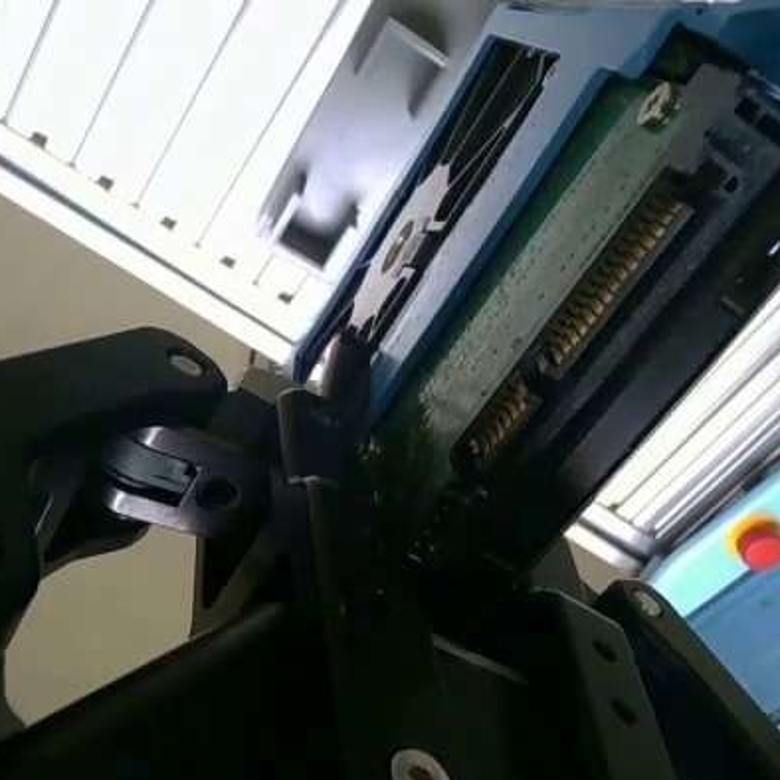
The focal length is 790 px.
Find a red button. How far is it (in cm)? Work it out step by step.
Position in the image: (763, 547)
Endpoints: (752, 526), (773, 569)
Size in pixels = sqrt((773 - 752)^2 + (569 - 526)^2) = 48 px
True size ≈ 3.1 cm
Distance from the camera = focal length * true size / size in pixels = 790 * 3.1 / 48 = 51.0 cm
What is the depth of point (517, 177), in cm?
12.0
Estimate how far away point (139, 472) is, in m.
0.10
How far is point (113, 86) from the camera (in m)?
0.42
